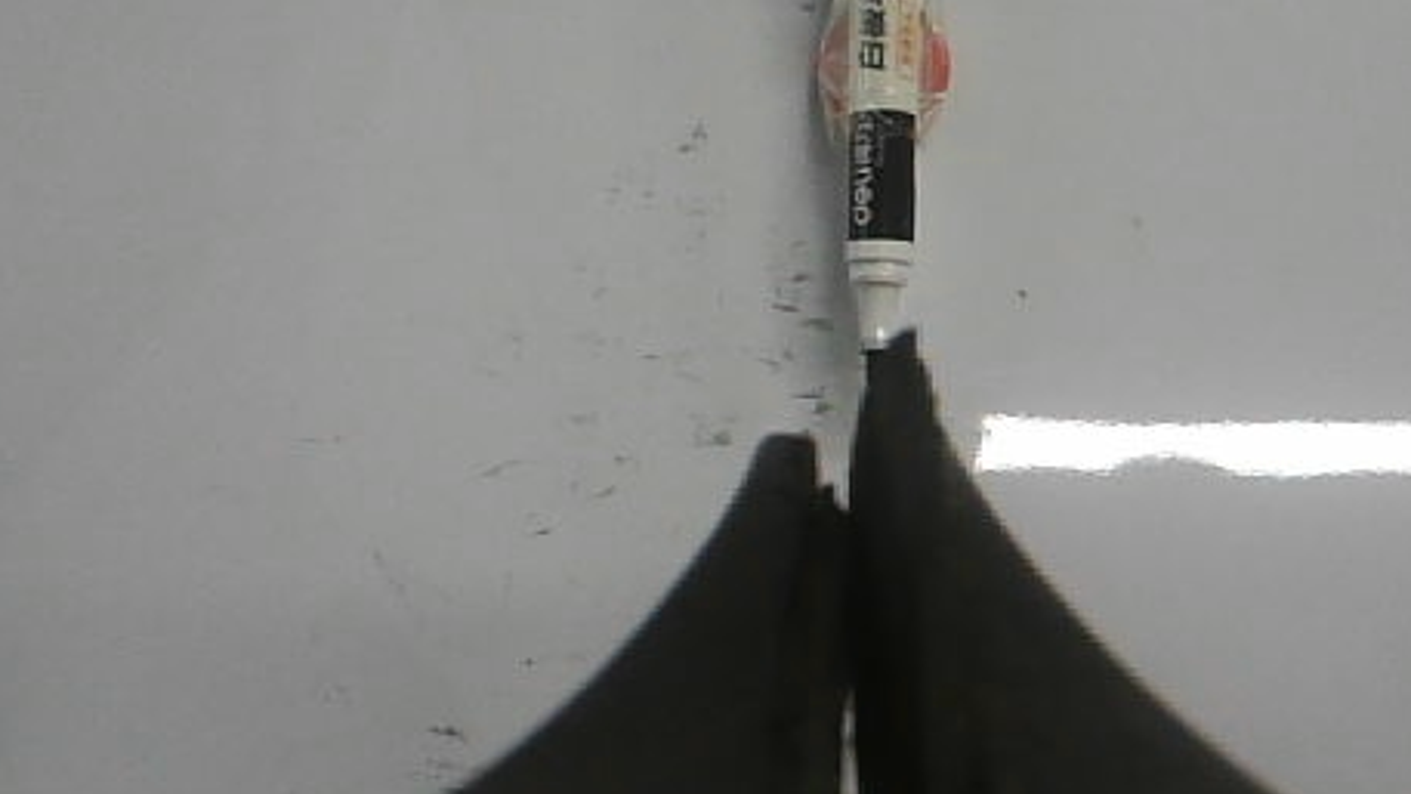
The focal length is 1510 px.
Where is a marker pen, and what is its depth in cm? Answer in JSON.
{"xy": [881, 63], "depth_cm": 32.2}
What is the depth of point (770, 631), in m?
0.089
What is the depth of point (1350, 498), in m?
0.327
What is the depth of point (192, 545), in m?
0.327
